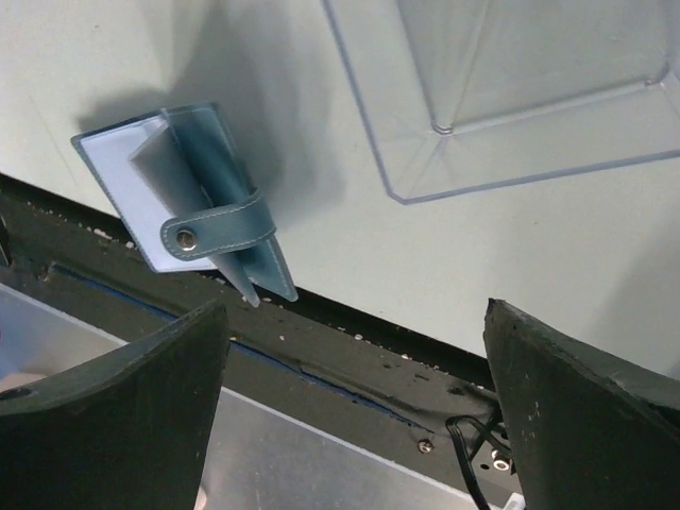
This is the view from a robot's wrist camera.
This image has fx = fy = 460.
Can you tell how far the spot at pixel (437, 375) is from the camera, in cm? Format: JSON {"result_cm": 28.7}
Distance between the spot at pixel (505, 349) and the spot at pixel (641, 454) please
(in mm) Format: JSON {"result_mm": 61}
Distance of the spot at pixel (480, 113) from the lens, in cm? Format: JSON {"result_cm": 19.1}
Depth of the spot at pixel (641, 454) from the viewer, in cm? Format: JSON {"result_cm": 6.5}
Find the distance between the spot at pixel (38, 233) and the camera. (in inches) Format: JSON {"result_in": 14.7}
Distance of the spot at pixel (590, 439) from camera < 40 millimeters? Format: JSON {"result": false}
